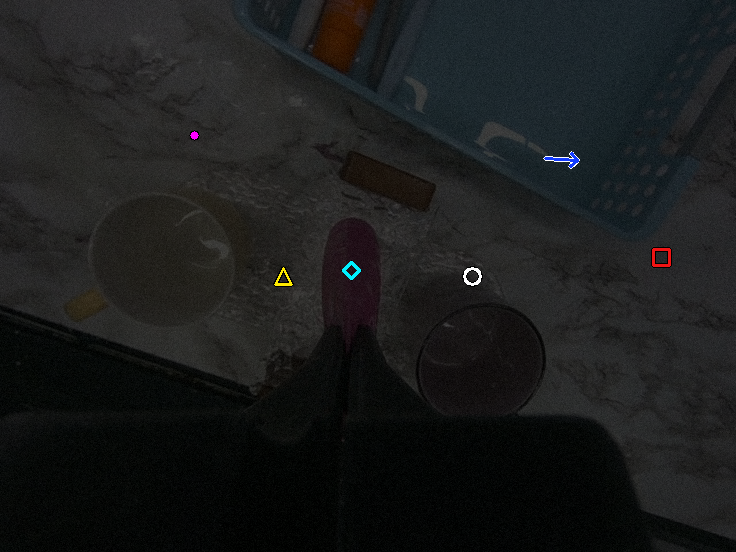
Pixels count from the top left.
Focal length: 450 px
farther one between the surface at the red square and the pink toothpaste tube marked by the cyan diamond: the surface at the red square
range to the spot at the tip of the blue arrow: 0.359 meters
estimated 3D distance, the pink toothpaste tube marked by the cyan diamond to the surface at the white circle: 0.225 meters
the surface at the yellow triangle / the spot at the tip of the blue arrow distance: 0.255 meters
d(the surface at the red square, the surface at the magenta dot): 0.399 meters
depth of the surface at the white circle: 0.378 meters
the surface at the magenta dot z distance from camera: 0.337 meters
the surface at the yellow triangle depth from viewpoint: 0.368 meters
